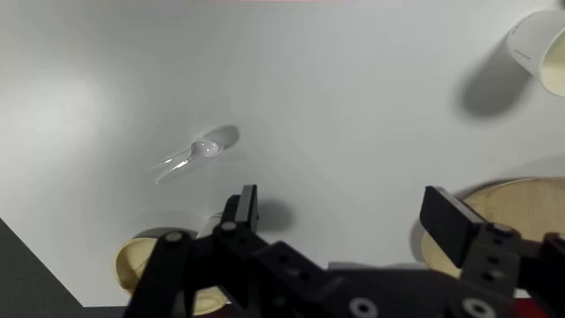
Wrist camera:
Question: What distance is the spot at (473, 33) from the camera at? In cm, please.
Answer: 34.6cm

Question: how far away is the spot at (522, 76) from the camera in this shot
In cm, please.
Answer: 36.3cm

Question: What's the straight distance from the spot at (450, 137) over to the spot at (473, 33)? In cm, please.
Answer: 13.4cm

